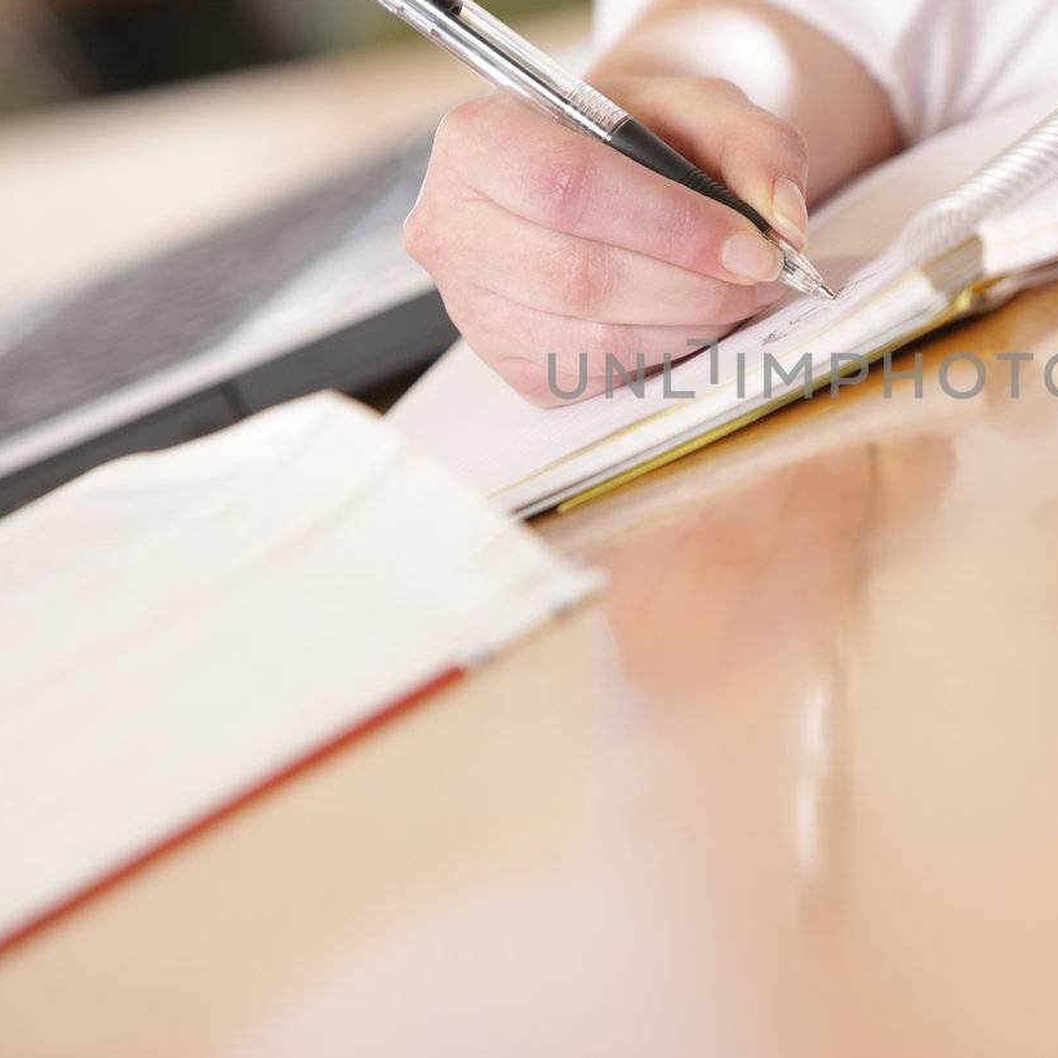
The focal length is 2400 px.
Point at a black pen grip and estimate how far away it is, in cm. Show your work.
Location: (680, 169)
Edges: (616, 129), (774, 232)
Size in the image = √((774 − 616)² + (232 − 129)²) = 189 px
Physical size ≈ 4.1 cm
Depth = focal length × physical size / size in the image = 2400 × 4.1 / 189 = 52.1 cm
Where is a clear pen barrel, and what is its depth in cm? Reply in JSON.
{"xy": [484, 41], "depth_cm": 52.4}
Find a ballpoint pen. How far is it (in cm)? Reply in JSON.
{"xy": [515, 59], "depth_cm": 52.2}
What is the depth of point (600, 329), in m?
0.533
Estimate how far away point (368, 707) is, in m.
0.402
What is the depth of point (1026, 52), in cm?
72.8
